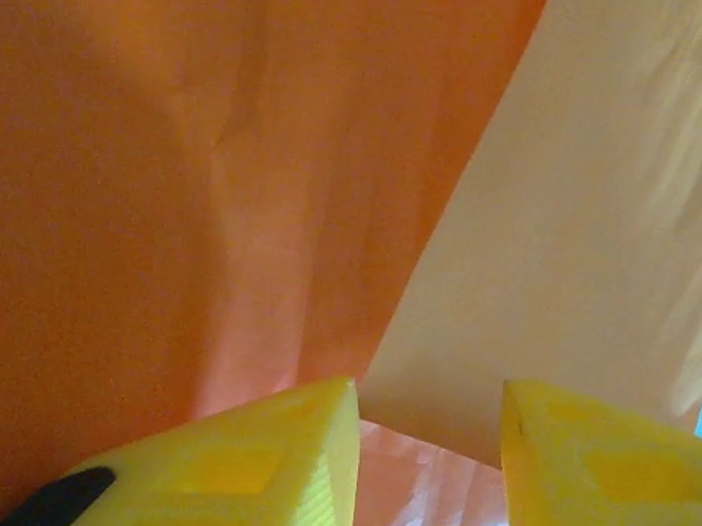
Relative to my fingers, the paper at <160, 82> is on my left.
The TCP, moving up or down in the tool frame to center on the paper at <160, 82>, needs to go 5.0 centimeters up.
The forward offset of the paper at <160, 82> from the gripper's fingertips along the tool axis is 0.6 centimeters.
